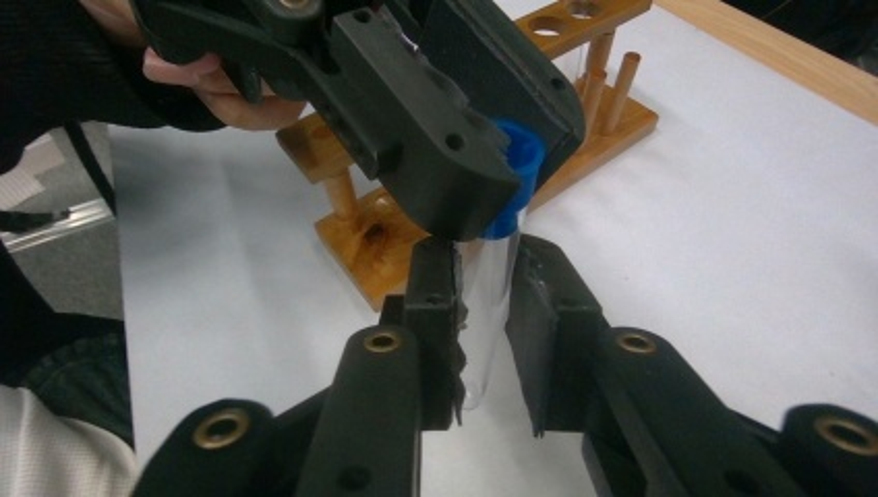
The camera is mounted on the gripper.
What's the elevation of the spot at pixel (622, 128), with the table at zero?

1.5 centimeters.

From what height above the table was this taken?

21.6 centimeters.

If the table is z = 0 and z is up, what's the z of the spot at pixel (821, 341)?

0.0 centimeters.

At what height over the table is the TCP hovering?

12.2 centimeters.

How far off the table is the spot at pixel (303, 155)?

8.5 centimeters.

